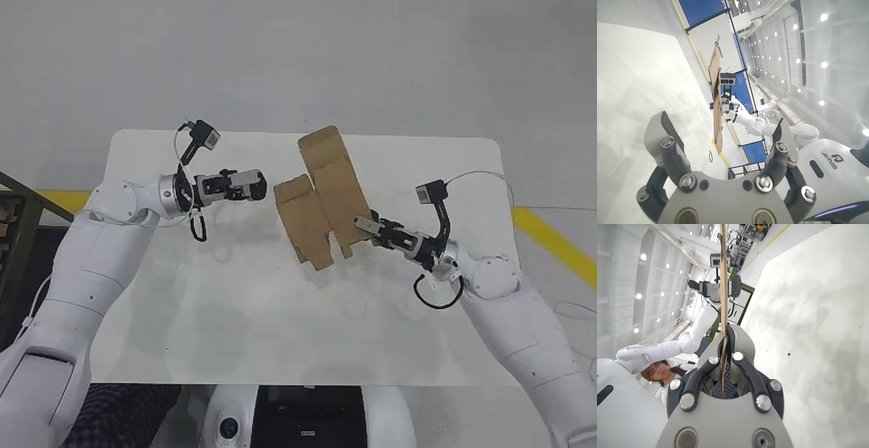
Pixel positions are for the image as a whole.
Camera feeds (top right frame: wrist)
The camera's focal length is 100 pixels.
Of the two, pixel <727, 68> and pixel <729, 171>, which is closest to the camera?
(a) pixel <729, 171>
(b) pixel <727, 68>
a

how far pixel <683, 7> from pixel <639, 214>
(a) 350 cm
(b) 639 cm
a

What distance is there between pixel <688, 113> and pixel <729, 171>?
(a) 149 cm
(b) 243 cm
b

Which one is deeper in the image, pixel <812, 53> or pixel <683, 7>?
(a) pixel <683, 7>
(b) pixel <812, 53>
b

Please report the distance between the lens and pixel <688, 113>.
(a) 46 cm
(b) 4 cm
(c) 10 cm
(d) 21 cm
a

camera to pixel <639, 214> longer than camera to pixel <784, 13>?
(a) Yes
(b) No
b

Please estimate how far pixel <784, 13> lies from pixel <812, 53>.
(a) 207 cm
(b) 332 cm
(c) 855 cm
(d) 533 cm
a

